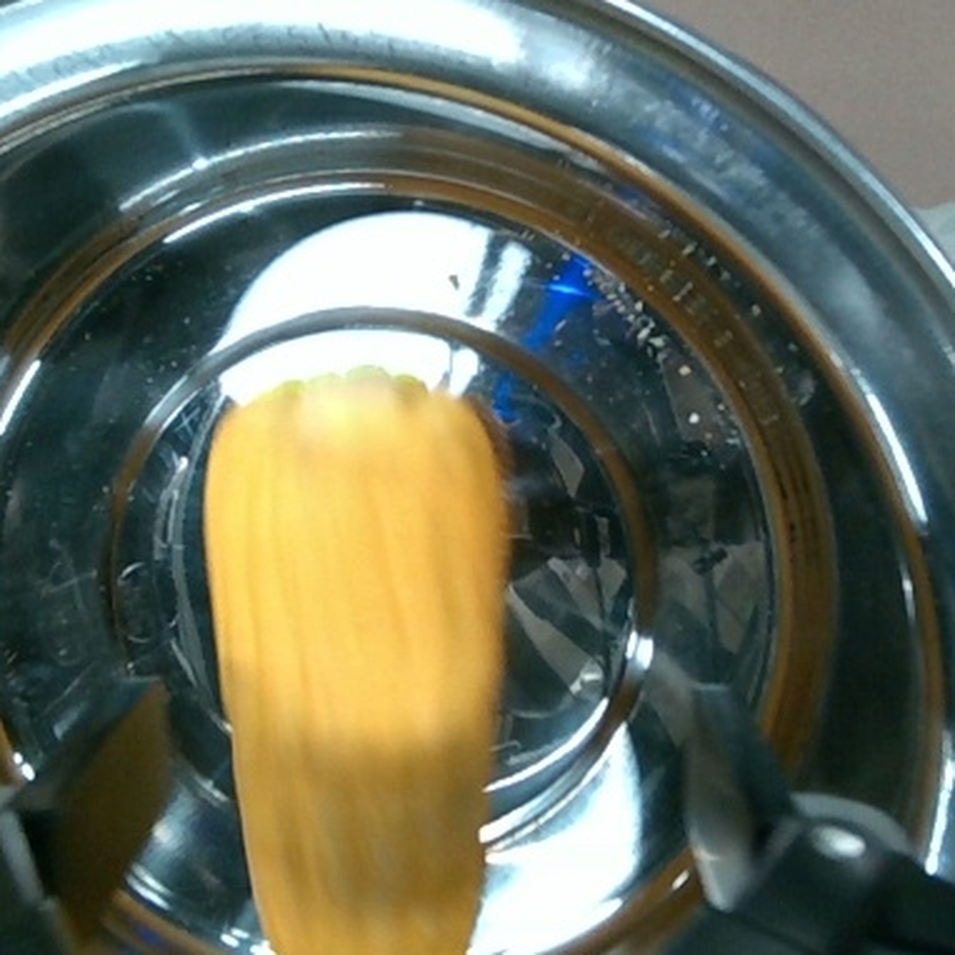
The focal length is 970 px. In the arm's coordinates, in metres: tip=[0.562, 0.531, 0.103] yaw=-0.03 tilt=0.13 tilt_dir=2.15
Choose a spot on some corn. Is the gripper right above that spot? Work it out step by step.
Corn: pixel (358, 638)
Where the gripper would land: (438, 707)
Offset right in the image ≈ -0.013 m
Offset up in the image ≈ 0.013 m
Image right, in the arm's axes = (cos(yaw), sin(yaw)) = (cos(-0.03), sin(-0.03)) = (1.000, -0.030)
Image up, in the arm's axes = (-sin(yaw), cos(yaw)) = (0.030, 1.000)
Move = offset right * image right + offset up * image up = -0.013 * (1.000, -0.030) + 0.013 * (0.030, 1.000) = (-0.013, 0.013) m
Target = tip + move = (0.562, 0.531) + (-0.013, 0.013) = (0.549, 0.544) m
Distance to move = sqrt((-0.013)^2 + 0.013^2) = 0.018 m
Lined up (within 0.02 m)? 0.018 < 0.02, so yes
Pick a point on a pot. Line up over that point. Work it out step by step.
Pot: pixel (893, 386)
Where the gripper would land: (438, 707)
Offset right in the image ≈ 0.070 m
Offset up in the image ≈ 0.055 m
Image right, in the arm's axes = (cos(yaw), sin(yaw)) = (cos(-0.03), sin(-0.03)) = (1.000, -0.030)
Image up, in the arm's axes = (-sin(yaw), cos(yaw)) = (0.030, 1.000)
Move = offset right * image right + offset up * image up = 0.070 * (1.000, -0.030) + 0.055 * (0.030, 1.000) = (0.072, 0.053) m
Target = tip + move = (0.562, 0.531) + (0.072, 0.053) = (0.634, 0.584) m
Distance to move = sqrt(0.072^2 + 0.053^2) = 0.089 m
Lined up before the move (within 0.02 m)? 0.089 >= 0.02, so no
